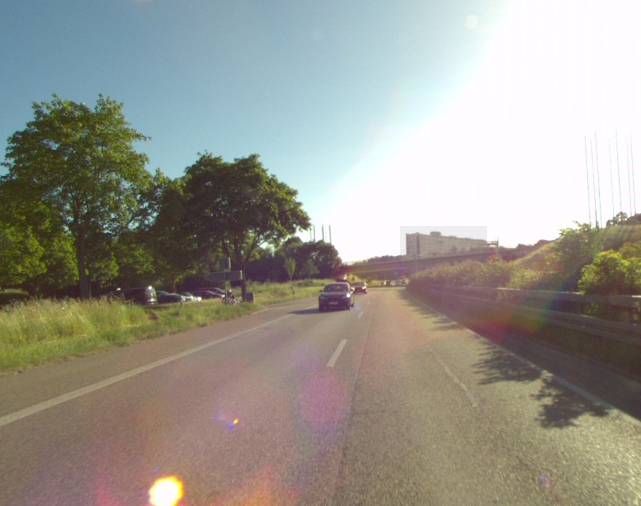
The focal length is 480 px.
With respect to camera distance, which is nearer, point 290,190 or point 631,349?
point 631,349

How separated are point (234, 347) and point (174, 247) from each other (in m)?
30.2

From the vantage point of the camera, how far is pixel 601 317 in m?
8.07

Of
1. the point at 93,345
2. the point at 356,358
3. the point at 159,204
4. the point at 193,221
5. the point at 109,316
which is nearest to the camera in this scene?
the point at 356,358

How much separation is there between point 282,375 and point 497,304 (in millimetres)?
8155

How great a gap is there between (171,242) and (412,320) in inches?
1205

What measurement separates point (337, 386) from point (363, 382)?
48 centimetres

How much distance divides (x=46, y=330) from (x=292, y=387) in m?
10.5

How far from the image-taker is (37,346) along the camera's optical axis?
14380 mm

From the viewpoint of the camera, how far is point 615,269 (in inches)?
299

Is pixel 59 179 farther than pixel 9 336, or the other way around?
pixel 59 179

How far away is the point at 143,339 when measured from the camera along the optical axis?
1522 cm

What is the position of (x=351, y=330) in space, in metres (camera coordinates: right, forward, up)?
(1.17, 15.94, -2.65)

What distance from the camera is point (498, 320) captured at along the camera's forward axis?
14263mm

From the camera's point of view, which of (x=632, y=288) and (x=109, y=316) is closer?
(x=632, y=288)

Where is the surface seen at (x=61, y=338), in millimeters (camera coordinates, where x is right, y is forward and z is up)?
(-7684, 15543, -2675)

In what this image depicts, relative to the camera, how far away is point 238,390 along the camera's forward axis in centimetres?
775

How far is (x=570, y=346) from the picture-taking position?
8.56m

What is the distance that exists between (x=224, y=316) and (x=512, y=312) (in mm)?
13765

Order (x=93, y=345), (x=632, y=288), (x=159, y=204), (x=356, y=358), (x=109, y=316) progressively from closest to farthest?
(x=632, y=288)
(x=356, y=358)
(x=93, y=345)
(x=109, y=316)
(x=159, y=204)

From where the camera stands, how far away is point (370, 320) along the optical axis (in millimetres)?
19288

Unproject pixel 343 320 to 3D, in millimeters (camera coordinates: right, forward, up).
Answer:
(1120, 20202, -2910)

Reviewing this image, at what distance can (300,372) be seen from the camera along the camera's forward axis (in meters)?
8.88
